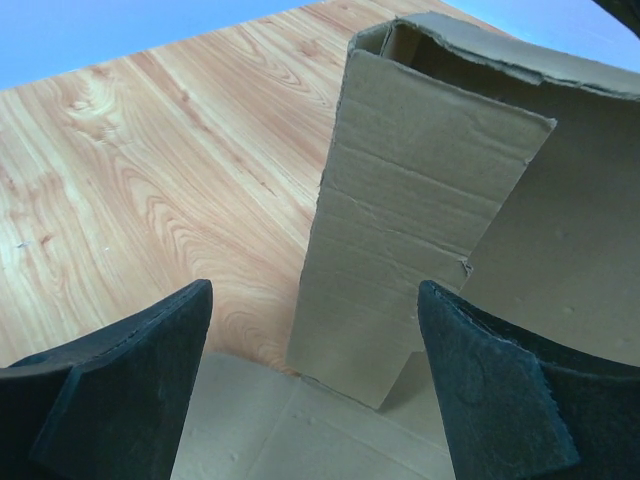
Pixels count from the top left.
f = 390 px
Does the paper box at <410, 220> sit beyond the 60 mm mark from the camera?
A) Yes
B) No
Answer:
A
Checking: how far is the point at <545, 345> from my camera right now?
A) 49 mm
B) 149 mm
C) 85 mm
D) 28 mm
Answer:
C
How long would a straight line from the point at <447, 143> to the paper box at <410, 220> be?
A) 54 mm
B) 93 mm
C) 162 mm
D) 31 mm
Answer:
D
